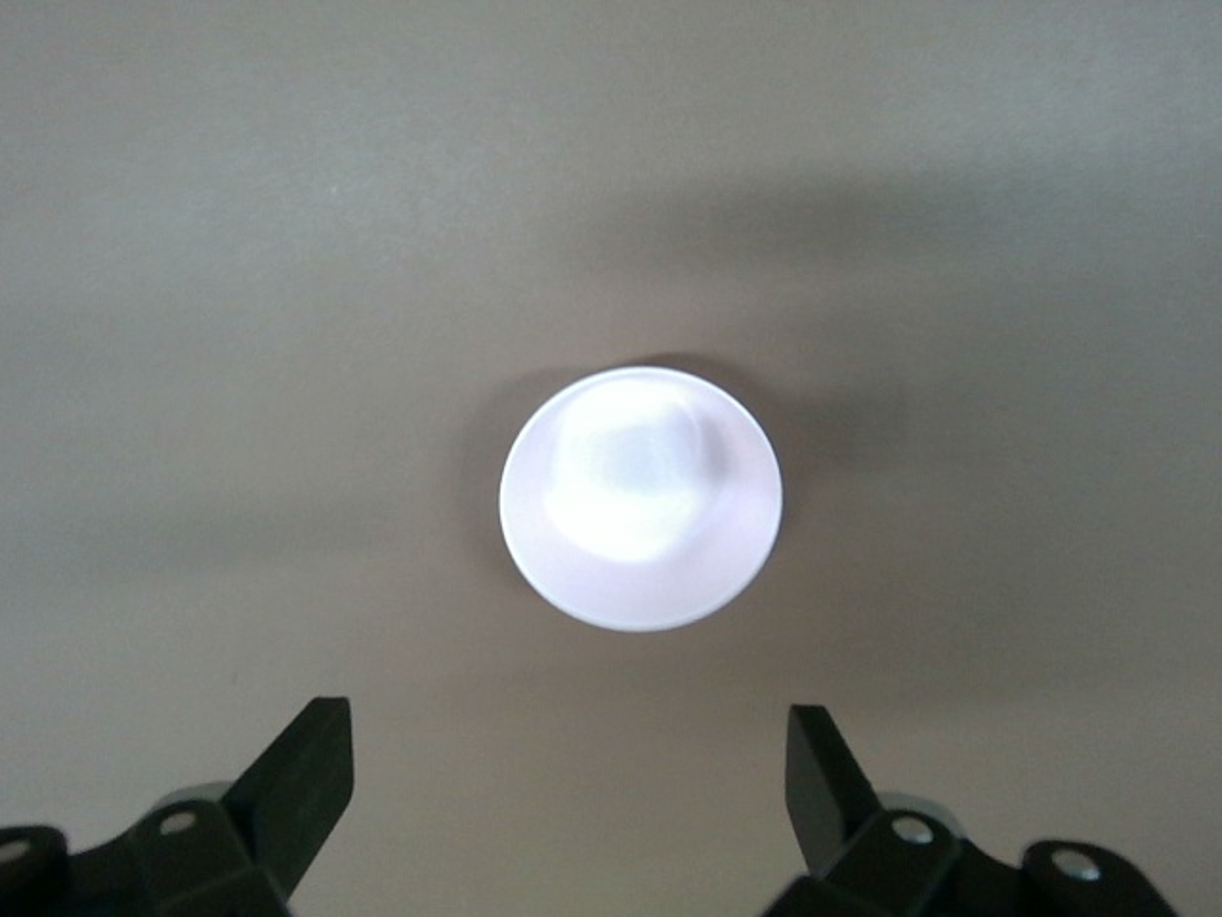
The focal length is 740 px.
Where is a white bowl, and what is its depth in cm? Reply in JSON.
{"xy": [642, 478], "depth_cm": 34.5}
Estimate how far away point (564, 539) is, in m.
0.347
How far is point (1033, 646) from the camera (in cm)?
38.0
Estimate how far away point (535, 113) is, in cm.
29.9
